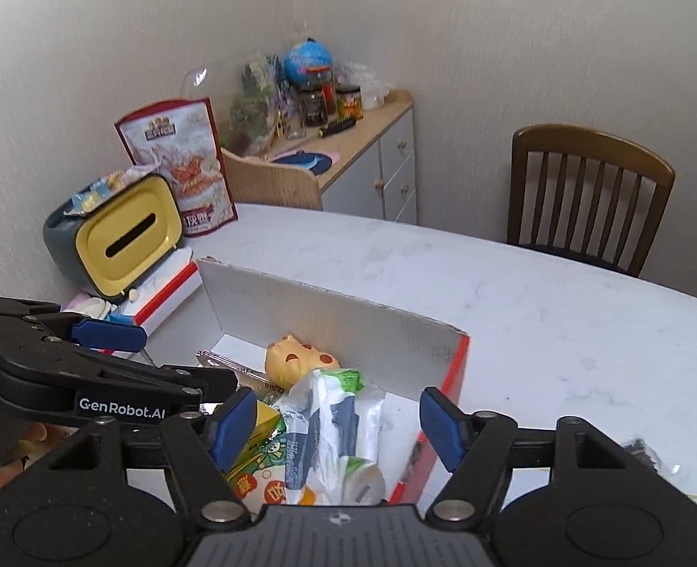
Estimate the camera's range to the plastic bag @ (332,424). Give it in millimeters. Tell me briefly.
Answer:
About 255 millimeters from the camera.
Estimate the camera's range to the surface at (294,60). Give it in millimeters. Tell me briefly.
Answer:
About 949 millimeters from the camera.
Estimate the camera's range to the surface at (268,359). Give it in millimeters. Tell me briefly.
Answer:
About 352 millimeters from the camera.
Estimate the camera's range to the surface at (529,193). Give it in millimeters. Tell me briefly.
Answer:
About 983 millimeters from the camera.
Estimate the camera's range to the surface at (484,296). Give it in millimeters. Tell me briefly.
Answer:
About 448 millimeters from the camera.
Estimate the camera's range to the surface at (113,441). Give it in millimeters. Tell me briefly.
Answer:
About 68 millimeters from the camera.
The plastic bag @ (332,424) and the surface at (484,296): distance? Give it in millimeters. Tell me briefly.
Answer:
Roughly 272 millimeters.
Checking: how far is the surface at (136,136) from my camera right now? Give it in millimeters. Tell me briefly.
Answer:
Approximately 521 millimeters.
